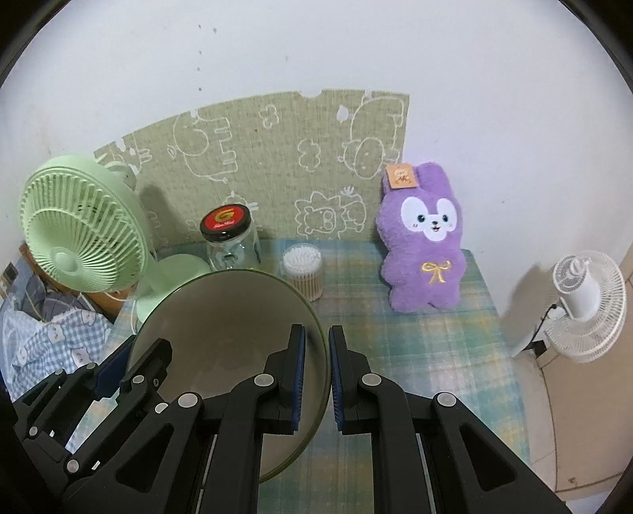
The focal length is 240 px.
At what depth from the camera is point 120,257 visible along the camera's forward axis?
0.213 meters

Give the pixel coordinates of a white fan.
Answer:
[585, 300]

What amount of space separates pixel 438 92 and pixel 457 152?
106mm

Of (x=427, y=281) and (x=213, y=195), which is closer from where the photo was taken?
(x=427, y=281)

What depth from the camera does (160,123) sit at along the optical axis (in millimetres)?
290

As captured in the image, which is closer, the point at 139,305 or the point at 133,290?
the point at 139,305

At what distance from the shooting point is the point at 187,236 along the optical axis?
475 millimetres

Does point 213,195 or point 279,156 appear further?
point 213,195

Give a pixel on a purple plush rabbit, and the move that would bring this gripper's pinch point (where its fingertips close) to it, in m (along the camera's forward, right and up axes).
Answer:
(425, 237), offset (0.175, 0.148, 0.082)

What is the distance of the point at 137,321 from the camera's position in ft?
1.173

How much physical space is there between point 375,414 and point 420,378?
264mm

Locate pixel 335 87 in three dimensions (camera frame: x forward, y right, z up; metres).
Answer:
(0.266, 0.029, 0.252)

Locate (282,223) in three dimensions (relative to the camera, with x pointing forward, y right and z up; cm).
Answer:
(44.3, -5.9, 8.8)

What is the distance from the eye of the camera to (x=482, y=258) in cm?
46.9

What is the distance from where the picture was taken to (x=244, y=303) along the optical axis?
139mm

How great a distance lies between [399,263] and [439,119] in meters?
0.234

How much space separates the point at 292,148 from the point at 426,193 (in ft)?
0.688

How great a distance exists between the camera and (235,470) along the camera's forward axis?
39 mm

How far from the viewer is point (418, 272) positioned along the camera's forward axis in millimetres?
314
